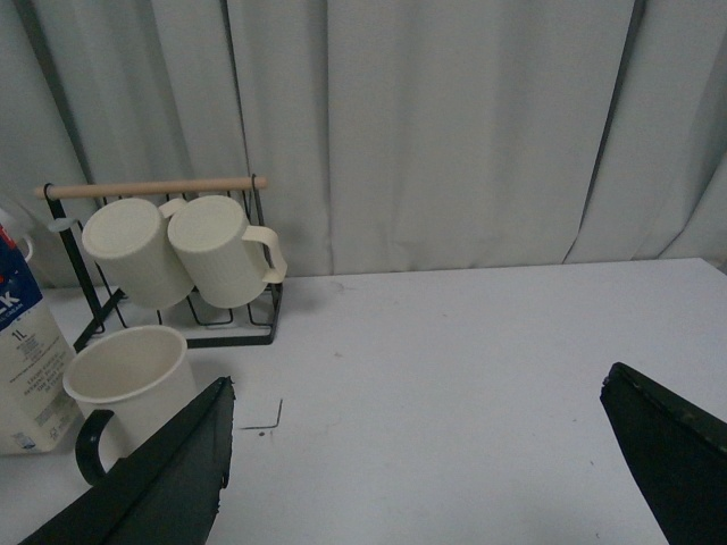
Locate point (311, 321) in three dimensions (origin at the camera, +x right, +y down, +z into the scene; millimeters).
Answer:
(-65, 55, 564)

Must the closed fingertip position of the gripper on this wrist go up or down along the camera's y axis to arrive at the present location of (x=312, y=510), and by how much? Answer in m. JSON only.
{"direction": "down", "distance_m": 0.158}

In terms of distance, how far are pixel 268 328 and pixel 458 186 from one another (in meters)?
0.295

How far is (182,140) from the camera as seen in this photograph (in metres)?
0.522

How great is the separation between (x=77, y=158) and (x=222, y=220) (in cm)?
24.8

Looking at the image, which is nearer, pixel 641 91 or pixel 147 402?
pixel 147 402

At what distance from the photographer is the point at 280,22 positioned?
44.7 centimetres

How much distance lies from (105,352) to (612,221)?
62.7 cm

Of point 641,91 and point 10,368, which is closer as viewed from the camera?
point 10,368

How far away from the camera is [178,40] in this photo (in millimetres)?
446

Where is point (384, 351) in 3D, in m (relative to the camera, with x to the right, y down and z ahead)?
(0.023, 0.083, 0.513)

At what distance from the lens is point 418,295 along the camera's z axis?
0.611 metres

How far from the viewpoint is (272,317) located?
56.2 cm

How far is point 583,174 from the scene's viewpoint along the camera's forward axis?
0.564 m

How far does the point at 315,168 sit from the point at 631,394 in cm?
49.5

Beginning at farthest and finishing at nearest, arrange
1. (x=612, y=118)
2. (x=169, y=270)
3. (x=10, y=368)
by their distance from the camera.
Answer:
(x=612, y=118) → (x=169, y=270) → (x=10, y=368)

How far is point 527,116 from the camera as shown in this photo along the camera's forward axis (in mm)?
521

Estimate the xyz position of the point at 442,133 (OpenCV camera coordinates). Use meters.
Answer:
(0.092, -0.170, 0.529)

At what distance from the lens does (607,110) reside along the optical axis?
514 millimetres

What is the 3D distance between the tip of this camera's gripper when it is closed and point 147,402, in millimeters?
309

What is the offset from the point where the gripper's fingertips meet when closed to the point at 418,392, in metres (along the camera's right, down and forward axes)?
(0.047, 0.093, 0.355)

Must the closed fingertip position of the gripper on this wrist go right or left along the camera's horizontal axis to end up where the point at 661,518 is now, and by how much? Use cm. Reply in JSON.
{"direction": "right", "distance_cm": 4.8}

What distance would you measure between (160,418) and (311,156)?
32.7cm

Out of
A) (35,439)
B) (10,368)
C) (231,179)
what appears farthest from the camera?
(231,179)

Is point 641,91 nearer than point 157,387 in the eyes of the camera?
No

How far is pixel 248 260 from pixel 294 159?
152mm

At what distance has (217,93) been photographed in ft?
1.577
